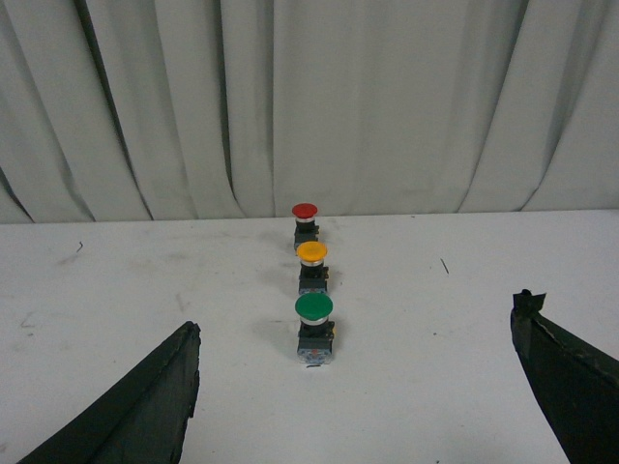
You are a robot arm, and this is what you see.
How much does the wrist need to advance for the fingertips to be even with the cap @ (x=312, y=306)?
A. 14.3 centimetres
B. 22.4 centimetres
Answer:
B
In this image, how far are the gripper's fingertips from the yellow button?
A. 37.2 centimetres
B. 73.2 centimetres
C. 52.2 centimetres
Answer:
A
Which side of the fingers is the cap @ (x=312, y=306) on, and how far over?
Answer:
0.6 centimetres to the left
